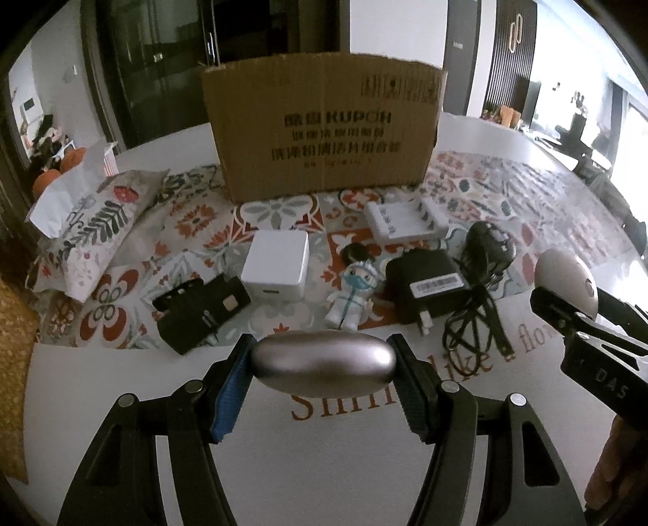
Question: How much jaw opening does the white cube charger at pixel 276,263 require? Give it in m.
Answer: Roughly 0.046 m.

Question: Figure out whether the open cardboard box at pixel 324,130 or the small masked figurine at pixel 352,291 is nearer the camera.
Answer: It's the small masked figurine.

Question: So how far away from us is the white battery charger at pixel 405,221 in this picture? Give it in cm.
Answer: 22.1 cm or so.

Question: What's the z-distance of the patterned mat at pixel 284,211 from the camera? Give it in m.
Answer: That's 0.246 m.

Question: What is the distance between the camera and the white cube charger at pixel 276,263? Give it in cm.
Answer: It's about 17.5 cm away.

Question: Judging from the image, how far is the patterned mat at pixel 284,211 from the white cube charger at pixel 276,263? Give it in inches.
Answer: The distance is about 3.6 in.

